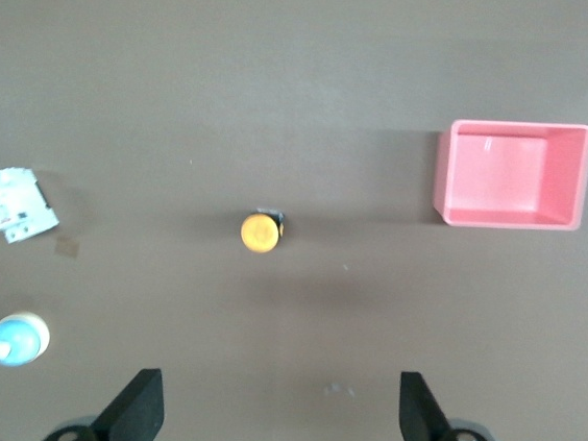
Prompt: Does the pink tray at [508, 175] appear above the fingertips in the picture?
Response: Yes.

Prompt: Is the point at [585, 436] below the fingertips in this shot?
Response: Yes.

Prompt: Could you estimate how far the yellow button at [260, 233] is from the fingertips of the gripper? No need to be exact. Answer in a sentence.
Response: The fingertips are 11 inches from the yellow button at [260, 233].

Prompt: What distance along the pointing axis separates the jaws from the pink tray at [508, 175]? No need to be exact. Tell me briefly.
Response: Approx. 13 inches.

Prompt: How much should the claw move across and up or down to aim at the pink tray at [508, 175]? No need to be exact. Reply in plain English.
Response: 10 inches right and 4 inches up in the gripper's own frame.

